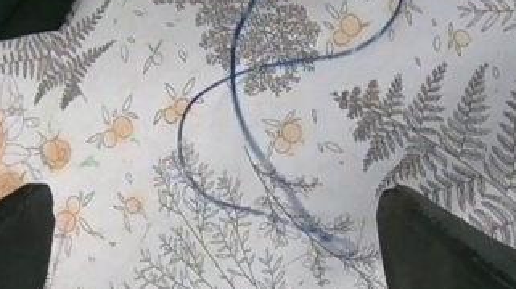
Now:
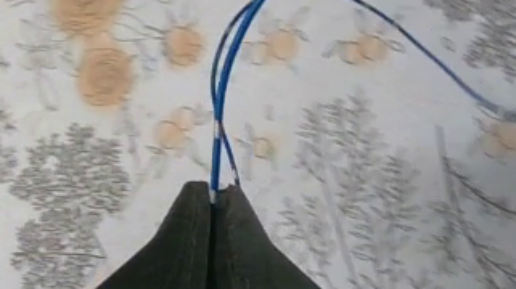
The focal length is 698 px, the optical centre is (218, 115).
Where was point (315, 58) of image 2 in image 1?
[148, 128]
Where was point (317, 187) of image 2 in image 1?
[178, 218]
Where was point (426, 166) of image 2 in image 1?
[244, 175]
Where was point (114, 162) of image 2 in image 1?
hidden
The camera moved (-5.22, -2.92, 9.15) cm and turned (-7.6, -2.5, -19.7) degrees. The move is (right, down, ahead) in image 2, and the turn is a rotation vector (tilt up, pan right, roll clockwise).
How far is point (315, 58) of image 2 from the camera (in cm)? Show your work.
Same point in image 1: (148, 128)
Lens distortion: small
Without the rotation = (148, 128) rotated by (7.6, 2.5, 19.7) degrees = (193, 18)
Shift in x = 193 - 315 = -122 px
Pixels from centre = 193 - 218 = -25 px
Depth = (focal length * move right - pixels from centre * move ahead) / shift = (698 * (-5.22) - (-25) * 9.15) / (-122) = (-3643.56 - (-228.75)) / (-122) = -3414.81 / (-122) = 28.0 cm
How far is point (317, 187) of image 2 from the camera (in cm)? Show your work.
Same point in image 1: (178, 218)
Lens distortion: small
Without the rotation = (178, 218) rotated by (7.6, 2.5, 19.7) degrees = (192, 112)
Shift in x = 192 - 317 = -125 px
Pixels from centre = 192 - 218 = -26 px
Depth = (focal length * move right - pixels from centre * move ahead) / shift = (698 * (-5.22) - (-26) * 9.15) / (-125) = (-3643.56 - (-237.9)) / (-125) = -3405.66 / (-125) = 27.2 cm
